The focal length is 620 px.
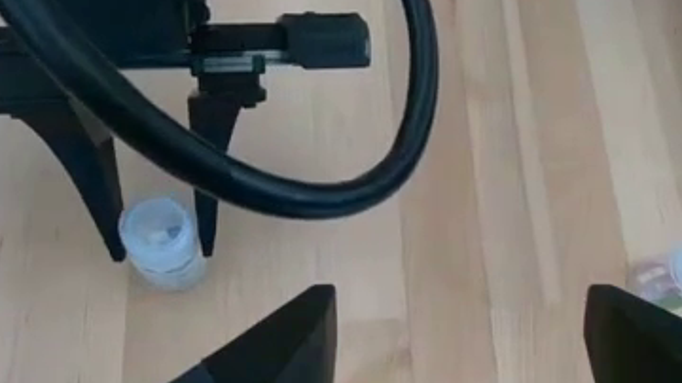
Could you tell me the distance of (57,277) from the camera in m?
0.30

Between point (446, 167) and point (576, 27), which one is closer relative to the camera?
point (446, 167)

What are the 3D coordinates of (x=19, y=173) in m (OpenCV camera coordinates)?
(-0.159, -0.009, 0.320)

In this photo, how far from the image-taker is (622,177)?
38.4cm

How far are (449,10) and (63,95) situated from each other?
264mm

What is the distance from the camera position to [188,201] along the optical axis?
33.0 centimetres

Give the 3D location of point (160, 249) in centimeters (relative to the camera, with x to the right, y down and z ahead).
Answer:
(-7.4, 2.4, 26.0)

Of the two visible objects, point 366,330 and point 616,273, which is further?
point 616,273

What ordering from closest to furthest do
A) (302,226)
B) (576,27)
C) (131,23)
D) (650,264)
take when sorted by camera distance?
(131,23), (302,226), (650,264), (576,27)

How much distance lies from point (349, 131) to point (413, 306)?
10.8 centimetres

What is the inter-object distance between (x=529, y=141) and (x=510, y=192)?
0.04 meters

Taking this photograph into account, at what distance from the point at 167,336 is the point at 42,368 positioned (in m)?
0.06

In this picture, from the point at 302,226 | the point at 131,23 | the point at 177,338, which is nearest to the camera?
the point at 131,23

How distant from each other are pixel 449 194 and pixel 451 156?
2.5 cm

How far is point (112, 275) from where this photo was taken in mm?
308

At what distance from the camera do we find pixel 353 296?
0.33 meters

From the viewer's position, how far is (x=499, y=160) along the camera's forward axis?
14.67 inches

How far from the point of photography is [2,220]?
31.0 centimetres

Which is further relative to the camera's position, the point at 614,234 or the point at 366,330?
the point at 614,234

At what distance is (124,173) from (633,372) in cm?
29.3

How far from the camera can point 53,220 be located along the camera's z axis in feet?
1.03

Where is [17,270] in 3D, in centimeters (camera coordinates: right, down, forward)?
(-15.2, 3.8, 30.2)

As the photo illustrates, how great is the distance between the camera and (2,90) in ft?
0.73
